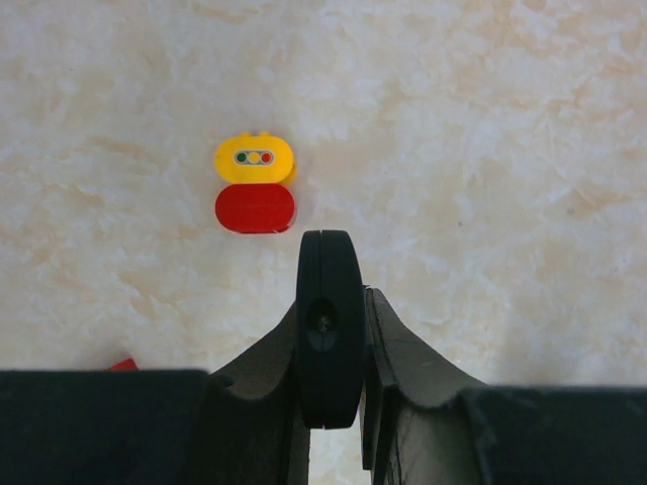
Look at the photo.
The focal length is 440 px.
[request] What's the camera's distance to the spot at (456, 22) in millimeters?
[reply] Roughly 391 millimetres from the viewpoint.
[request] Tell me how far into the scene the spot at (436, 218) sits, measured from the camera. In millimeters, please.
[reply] Close to 382 millimetres.
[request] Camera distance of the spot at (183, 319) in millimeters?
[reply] About 381 millimetres.
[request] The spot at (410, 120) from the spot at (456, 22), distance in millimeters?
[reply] Just about 101 millimetres.
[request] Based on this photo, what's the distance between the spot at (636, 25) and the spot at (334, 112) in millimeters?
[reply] 294 millimetres or so.
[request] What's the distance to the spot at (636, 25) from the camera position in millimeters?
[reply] I'd say 389 millimetres.
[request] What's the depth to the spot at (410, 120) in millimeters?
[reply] I'd estimate 387 millimetres.
